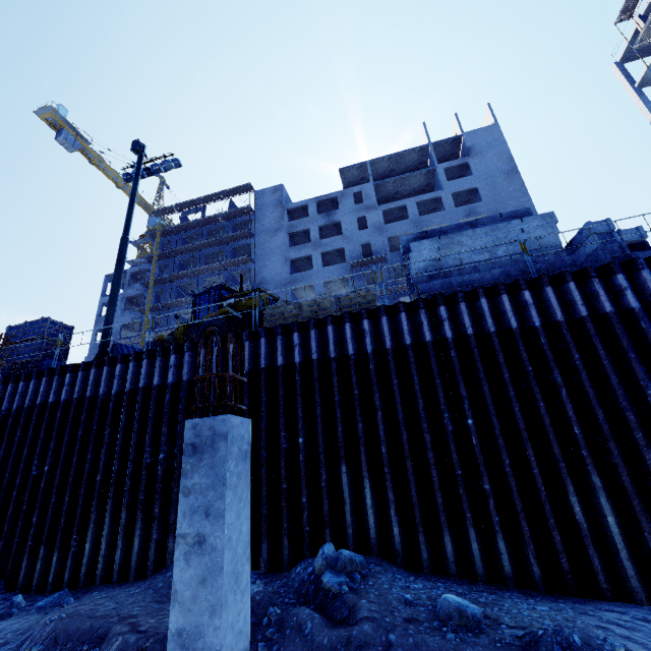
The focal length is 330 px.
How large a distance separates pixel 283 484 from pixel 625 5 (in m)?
48.5

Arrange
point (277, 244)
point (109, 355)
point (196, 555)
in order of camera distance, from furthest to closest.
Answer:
point (277, 244)
point (109, 355)
point (196, 555)

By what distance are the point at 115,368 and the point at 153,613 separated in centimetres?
709

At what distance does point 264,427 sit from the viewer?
332 inches

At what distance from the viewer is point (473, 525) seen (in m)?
6.61

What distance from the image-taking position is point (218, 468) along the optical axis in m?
3.81

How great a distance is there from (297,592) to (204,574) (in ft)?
11.4

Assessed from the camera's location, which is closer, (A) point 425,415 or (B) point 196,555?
(B) point 196,555

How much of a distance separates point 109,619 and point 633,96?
5140 centimetres

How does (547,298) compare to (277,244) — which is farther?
(277,244)

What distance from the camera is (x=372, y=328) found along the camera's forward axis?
28.9ft

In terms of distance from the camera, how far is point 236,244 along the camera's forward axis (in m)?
43.3

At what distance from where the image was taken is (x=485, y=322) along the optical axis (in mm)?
8023

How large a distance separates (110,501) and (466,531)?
29.4 ft

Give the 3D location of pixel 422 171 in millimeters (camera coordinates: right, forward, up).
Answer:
(11956, 40062, 18967)

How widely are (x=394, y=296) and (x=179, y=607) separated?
31.3 m

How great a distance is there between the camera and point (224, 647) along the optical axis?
3207mm

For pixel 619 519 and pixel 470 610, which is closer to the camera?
pixel 470 610

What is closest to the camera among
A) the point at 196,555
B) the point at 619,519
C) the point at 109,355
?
the point at 196,555

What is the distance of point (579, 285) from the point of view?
25.9 ft

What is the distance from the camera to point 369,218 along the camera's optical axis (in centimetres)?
3934

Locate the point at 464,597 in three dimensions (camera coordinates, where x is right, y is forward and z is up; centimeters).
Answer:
(232, 544, -455)

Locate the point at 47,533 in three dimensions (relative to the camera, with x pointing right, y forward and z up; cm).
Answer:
(-764, 894, -571)
